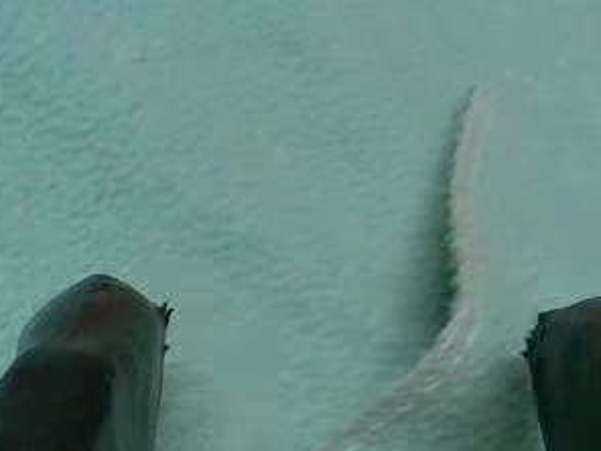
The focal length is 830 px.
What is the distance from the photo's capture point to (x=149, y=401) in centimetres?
8.9

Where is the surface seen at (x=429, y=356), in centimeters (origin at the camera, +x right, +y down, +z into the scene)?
(1.8, 1.8, 11.3)

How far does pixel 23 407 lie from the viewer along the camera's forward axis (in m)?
0.067

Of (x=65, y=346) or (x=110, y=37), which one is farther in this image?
(x=110, y=37)

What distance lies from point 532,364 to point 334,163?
0.046m

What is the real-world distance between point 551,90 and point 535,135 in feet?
0.050

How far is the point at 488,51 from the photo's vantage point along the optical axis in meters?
0.158

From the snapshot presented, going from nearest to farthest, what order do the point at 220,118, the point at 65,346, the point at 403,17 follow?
1. the point at 65,346
2. the point at 220,118
3. the point at 403,17

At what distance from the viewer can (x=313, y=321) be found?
0.373 ft

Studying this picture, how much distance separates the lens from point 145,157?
0.122m

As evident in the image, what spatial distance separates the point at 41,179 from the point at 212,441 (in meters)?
0.044

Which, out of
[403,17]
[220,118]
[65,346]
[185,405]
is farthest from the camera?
[403,17]

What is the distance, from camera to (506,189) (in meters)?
0.139

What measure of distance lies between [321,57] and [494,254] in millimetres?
45

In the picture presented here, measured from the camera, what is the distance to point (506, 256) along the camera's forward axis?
0.433ft

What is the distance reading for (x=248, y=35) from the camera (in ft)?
0.464

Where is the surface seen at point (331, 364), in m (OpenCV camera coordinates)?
(0.004, 0.019, 0.111)

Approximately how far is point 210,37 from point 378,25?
33 mm

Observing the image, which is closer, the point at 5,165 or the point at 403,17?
the point at 5,165

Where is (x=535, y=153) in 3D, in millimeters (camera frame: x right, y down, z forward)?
(40, -12, 144)

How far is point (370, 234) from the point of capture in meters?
0.124

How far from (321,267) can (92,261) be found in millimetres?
32
